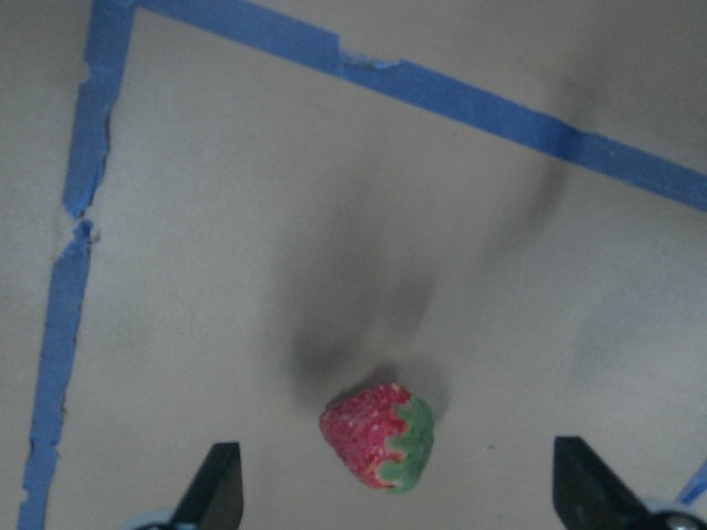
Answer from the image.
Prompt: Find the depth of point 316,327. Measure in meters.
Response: It's roughly 0.164 m from the lens.

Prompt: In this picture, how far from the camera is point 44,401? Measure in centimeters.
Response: Approximately 16.7 cm.

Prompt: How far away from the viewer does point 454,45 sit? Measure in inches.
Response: Roughly 5.2 in.

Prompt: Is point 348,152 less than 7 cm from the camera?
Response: No.

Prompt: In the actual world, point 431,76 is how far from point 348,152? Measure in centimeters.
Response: roughly 3.0 cm

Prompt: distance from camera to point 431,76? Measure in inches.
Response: Approximately 5.3 in.

